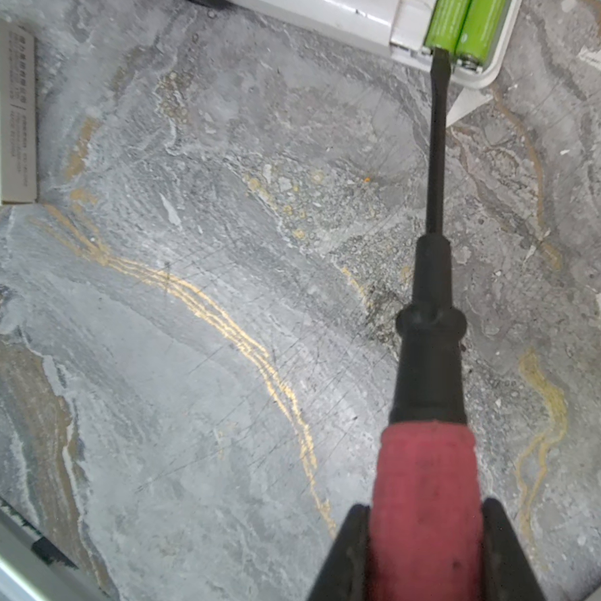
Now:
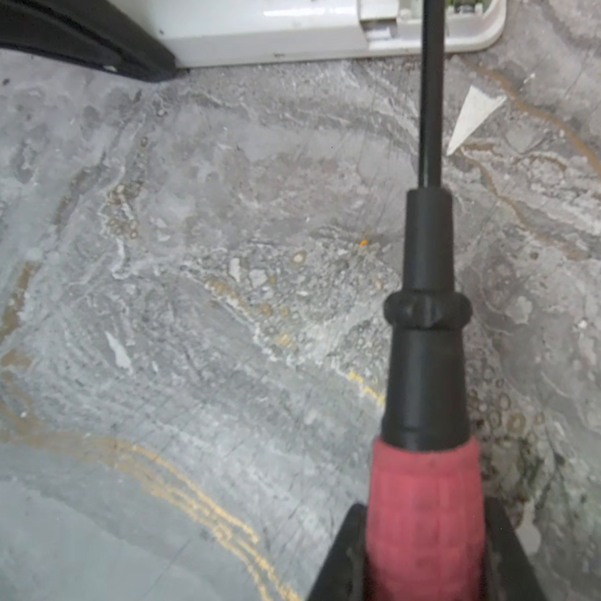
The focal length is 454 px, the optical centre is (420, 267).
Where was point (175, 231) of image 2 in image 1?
[220, 127]
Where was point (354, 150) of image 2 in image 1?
[372, 103]
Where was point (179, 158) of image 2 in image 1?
[226, 64]
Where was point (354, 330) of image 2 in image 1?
[350, 240]
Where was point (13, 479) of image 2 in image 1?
[86, 283]
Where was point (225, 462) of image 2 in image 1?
[249, 305]
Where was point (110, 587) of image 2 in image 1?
[163, 364]
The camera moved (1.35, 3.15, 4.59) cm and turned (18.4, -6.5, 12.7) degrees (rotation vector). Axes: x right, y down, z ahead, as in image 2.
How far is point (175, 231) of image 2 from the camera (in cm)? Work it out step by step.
Match in image 1: (220, 127)
Lens distortion: small, but non-square pixels can throw off triangulation
Depth ≈ 12.7 cm
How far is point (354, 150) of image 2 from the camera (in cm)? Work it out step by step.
Match in image 1: (372, 103)
Lens distortion: small, but non-square pixels can throw off triangulation
Depth ≈ 12.2 cm
